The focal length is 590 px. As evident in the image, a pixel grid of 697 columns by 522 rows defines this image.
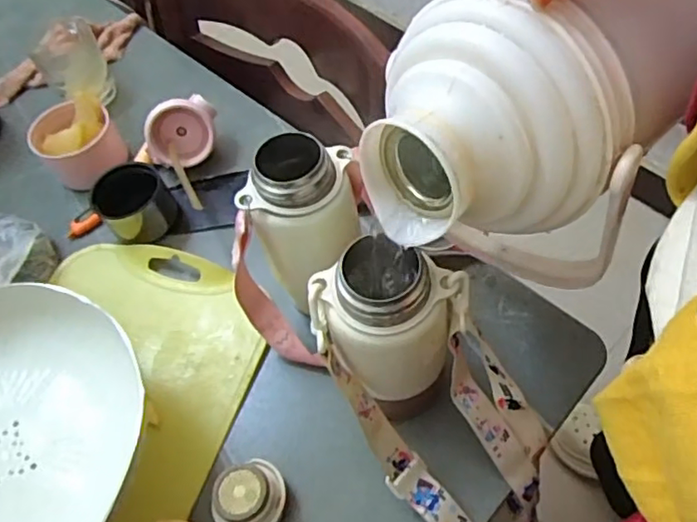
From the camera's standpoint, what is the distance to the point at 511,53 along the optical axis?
292mm

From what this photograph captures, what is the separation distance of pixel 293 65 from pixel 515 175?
48.6 cm

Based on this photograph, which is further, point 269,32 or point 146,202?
point 269,32

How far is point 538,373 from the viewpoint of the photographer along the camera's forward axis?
49.9 centimetres

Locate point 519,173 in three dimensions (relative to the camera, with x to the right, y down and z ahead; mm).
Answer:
(90, -47, 306)

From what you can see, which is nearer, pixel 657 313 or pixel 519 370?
pixel 657 313

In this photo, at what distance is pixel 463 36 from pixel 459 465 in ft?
1.08

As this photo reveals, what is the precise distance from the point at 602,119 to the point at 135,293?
1.489 feet

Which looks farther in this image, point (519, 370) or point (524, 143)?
point (519, 370)

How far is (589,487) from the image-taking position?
1115 mm

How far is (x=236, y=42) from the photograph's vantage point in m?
0.77

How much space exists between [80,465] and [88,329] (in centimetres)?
10.1

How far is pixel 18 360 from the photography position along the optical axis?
1.587 ft

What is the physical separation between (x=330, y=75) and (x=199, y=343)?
0.33 metres

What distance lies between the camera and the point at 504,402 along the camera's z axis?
17.33 inches

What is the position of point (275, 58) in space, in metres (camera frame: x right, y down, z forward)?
(-0.092, -0.256, 0.747)

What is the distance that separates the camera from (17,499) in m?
0.44

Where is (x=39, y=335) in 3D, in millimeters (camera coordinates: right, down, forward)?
(-243, 58, 488)

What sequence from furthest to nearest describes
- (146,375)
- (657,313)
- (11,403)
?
(146,375), (11,403), (657,313)

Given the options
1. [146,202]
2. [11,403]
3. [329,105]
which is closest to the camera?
[11,403]

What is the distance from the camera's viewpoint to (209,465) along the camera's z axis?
1.614ft

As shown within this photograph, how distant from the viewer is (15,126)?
73.8 centimetres

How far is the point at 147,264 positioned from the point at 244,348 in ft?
0.46
